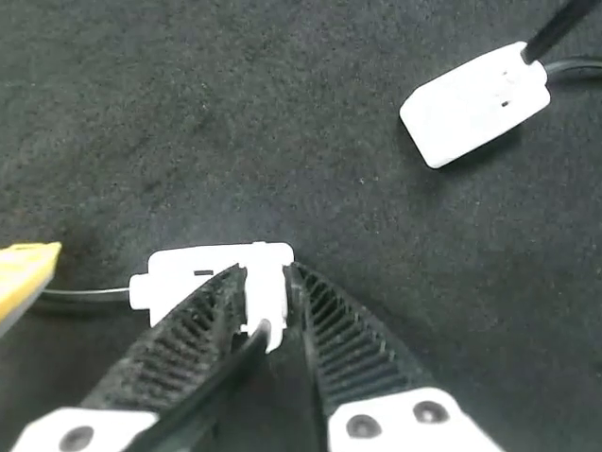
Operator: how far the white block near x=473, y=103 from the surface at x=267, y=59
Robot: approx. 8.0 centimeters
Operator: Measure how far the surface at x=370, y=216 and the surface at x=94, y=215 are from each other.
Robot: approx. 10.6 centimeters
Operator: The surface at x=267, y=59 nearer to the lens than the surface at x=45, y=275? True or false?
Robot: false
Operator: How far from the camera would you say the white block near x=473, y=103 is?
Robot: approx. 14.9 centimeters
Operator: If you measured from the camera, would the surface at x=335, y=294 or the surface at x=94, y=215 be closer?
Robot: the surface at x=335, y=294
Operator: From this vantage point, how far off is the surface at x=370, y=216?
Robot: approx. 16.9 centimeters
